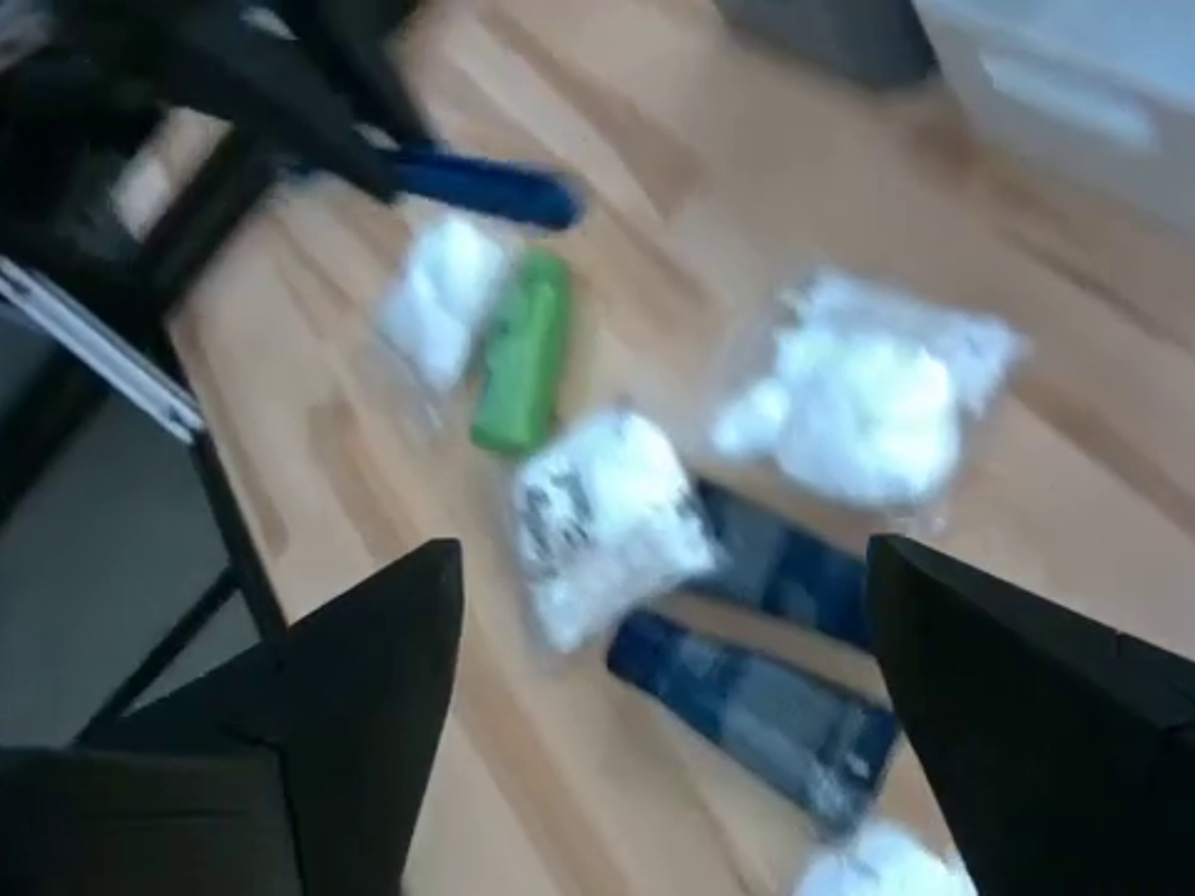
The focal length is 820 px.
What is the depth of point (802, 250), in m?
0.339
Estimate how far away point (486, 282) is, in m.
0.401
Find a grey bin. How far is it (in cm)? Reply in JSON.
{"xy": [852, 36], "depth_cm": 30.5}
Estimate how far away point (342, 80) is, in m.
0.200
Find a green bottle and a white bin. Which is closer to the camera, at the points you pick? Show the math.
Green bottle: pixel (526, 344), depth ≈ 36.7 cm
White bin: pixel (1186, 100), depth ≈ 20.4 cm
Compare the depths: 20.4 < 36.7
Closer: white bin
